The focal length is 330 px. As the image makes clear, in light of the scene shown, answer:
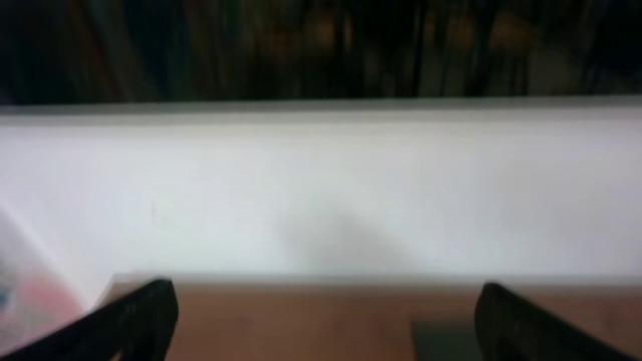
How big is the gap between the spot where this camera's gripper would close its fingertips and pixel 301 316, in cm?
63.5

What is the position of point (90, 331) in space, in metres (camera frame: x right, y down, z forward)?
(-0.045, 0.029, 0.063)

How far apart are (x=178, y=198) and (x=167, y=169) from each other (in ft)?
0.212

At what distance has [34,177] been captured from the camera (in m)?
0.653

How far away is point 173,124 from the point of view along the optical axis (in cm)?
57.4

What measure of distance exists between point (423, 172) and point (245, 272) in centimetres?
45.5

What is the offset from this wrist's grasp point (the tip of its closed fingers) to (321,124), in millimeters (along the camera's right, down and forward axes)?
(-2, -129, 460)

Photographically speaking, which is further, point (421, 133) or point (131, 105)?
point (131, 105)

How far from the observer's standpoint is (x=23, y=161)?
0.634m

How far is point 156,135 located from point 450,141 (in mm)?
520

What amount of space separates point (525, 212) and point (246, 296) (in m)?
0.603

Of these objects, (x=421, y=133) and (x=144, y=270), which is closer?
(x=421, y=133)

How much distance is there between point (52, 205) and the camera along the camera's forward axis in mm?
686

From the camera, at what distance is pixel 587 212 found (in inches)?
24.32

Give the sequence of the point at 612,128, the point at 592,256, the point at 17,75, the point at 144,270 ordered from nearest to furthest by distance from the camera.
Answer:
the point at 612,128, the point at 17,75, the point at 592,256, the point at 144,270

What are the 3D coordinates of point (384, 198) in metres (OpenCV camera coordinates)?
(0.117, 0.033, 0.624)

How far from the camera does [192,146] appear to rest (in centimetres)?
59.3

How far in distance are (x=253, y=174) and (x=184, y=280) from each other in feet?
1.151

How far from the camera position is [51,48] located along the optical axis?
0.559m

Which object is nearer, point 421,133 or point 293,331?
point 421,133

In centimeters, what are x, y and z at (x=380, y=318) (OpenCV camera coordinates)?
(11.7, 28.1, 66.5)

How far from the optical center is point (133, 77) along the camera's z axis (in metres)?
0.577

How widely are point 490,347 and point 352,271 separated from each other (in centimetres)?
66.2

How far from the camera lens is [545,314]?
0.235ft

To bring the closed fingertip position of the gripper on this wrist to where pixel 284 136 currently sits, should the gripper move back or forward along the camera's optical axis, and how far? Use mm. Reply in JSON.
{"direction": "forward", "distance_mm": 476}

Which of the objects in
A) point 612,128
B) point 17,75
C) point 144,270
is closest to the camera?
point 612,128

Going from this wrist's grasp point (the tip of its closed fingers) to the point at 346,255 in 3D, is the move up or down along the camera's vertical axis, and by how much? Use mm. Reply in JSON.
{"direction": "down", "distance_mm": 127}
